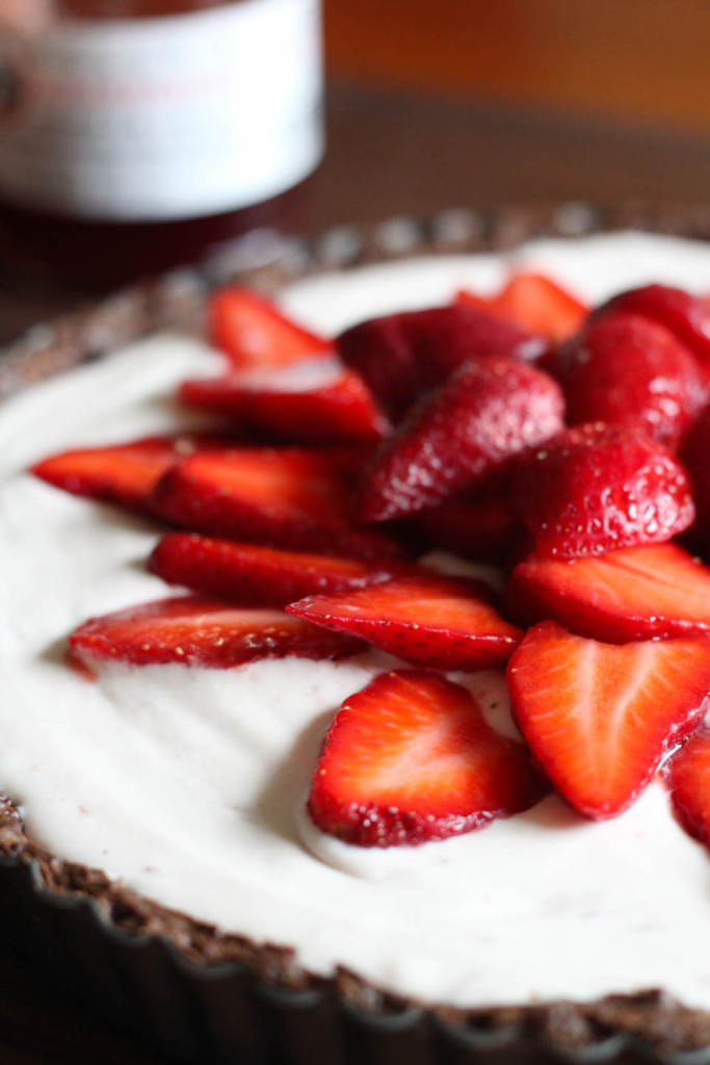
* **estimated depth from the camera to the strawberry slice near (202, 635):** 10 in.
